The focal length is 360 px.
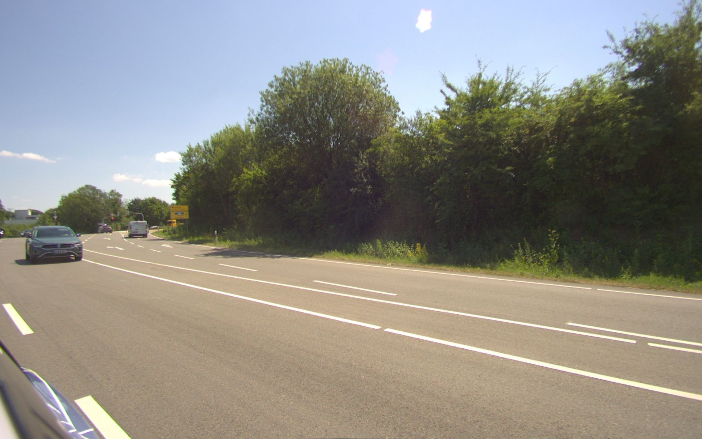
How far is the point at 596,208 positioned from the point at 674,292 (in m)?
7.15

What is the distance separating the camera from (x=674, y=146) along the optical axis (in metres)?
11.8

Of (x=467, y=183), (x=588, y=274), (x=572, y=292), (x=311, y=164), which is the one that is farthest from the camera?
(x=311, y=164)

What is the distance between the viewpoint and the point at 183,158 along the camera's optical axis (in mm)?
41519

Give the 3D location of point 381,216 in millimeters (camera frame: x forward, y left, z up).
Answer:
(20585, -2019, 124)

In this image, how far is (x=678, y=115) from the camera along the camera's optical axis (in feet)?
34.3

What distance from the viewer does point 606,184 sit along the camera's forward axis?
13.6 metres

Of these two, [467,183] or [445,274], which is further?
[467,183]

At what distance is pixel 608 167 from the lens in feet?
44.1

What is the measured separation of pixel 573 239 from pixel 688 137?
4.33m

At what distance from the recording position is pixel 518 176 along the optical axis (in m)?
16.8

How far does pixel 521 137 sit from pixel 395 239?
808 cm

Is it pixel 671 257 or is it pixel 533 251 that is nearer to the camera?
pixel 671 257

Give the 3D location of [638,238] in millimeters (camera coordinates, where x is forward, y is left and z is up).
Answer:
(12207, -9789, -658)

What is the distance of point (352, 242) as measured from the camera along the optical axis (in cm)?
2145

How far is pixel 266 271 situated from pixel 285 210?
16.8m

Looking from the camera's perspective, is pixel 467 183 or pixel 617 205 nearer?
pixel 617 205

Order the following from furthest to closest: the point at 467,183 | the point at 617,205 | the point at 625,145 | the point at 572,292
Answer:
the point at 467,183, the point at 617,205, the point at 625,145, the point at 572,292

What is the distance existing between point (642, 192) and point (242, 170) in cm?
3139

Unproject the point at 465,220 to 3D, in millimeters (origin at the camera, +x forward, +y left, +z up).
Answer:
(16190, -5321, -85)

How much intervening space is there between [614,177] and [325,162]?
14.8 metres

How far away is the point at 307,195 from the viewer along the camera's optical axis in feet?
86.7

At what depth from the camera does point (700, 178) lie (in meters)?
11.3
